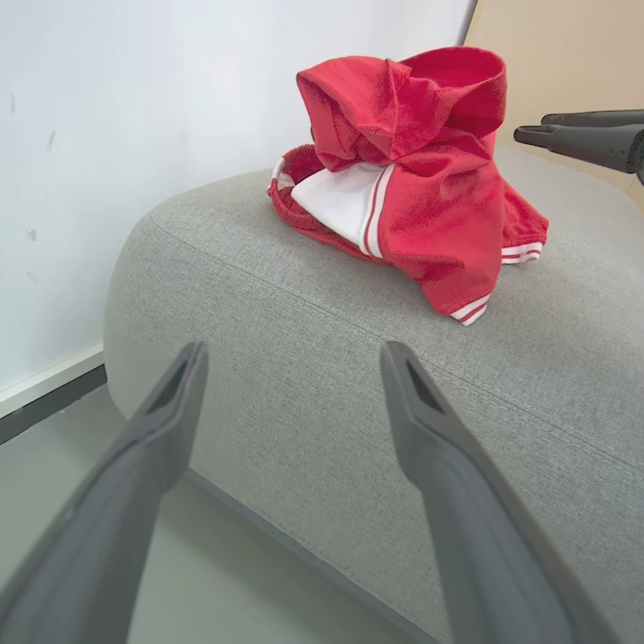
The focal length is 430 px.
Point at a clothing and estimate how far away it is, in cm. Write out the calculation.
Pixel: (424, 206)
Edge pixels: (365, 257), (485, 50)
Apparent span = sqrt((485 - 365)^2 + (257 - 50)^2) = 239 px
Actual span ≈ 16.5 cm
Distance from the camera = focal length * actual span / apparent span = 430 * 16.5 / 239 = 29.7 cm
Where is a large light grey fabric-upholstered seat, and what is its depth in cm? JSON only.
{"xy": [522, 403], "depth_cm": 28.0}
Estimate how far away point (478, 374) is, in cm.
29.1
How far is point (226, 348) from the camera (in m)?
0.345
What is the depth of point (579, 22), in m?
1.098
